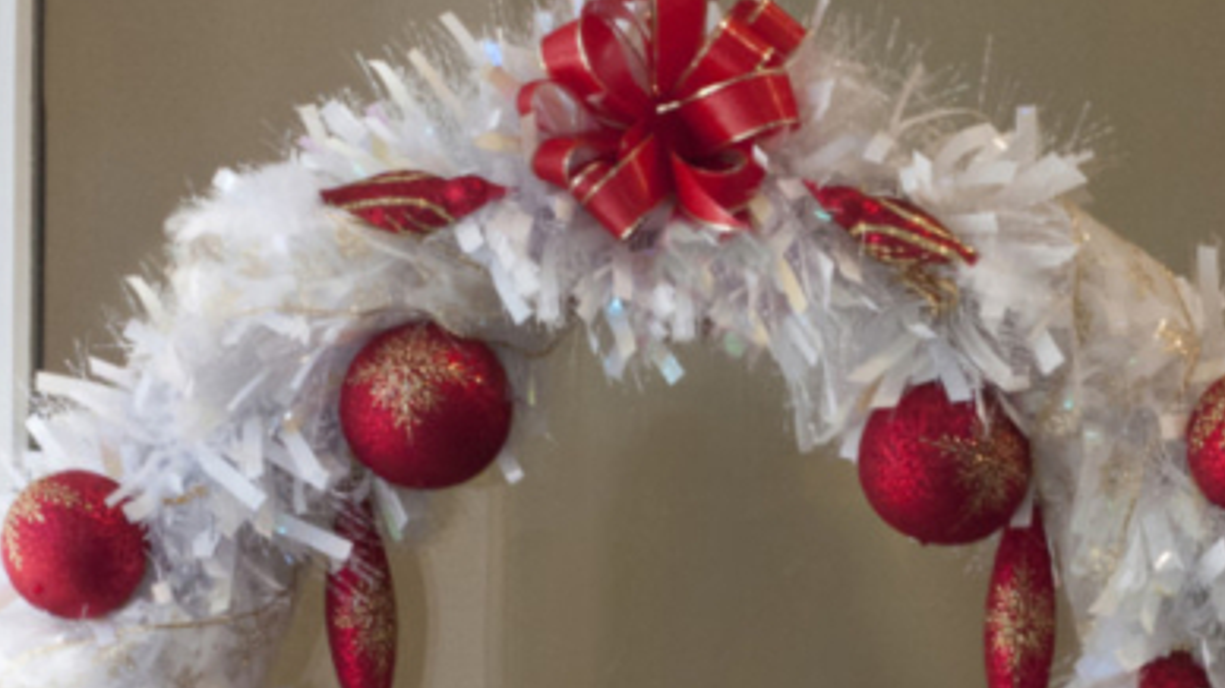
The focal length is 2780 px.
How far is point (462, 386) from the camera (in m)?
0.918
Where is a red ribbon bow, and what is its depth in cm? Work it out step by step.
Pixel: (661, 99)
Edge pixels: (544, 181), (781, 7)
Size in pixels = sqrt((781 - 544)**2 + (181 - 7)**2) = 294 px
Actual size ~ 9.5 cm
Distance = focal length * actual size / size in pixels = 2780 * 9.5 / 294 = 89.8 cm
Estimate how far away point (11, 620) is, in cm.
94.4
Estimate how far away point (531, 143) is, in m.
0.907
